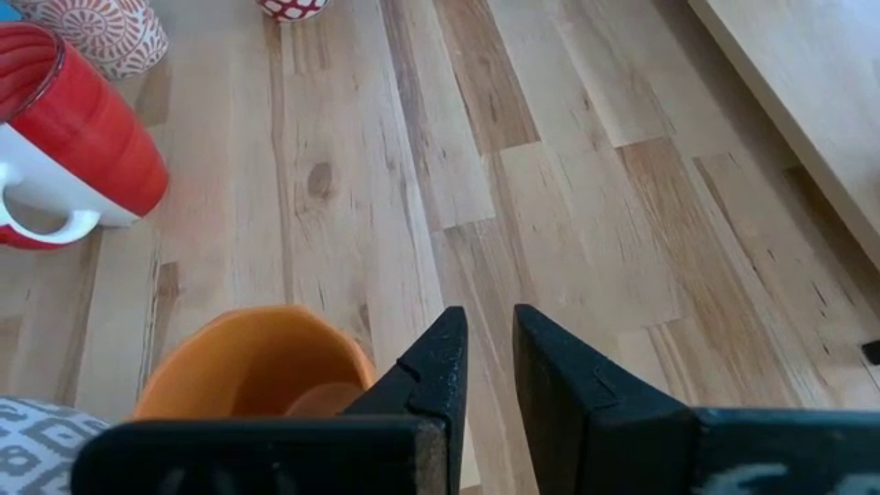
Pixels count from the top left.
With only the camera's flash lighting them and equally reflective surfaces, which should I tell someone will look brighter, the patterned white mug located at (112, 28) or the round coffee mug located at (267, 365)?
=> the round coffee mug
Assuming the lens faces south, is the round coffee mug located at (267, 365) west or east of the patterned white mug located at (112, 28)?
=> west
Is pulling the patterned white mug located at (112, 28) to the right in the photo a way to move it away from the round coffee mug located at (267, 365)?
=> no
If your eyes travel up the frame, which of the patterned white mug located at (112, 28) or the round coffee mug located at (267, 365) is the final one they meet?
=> the patterned white mug
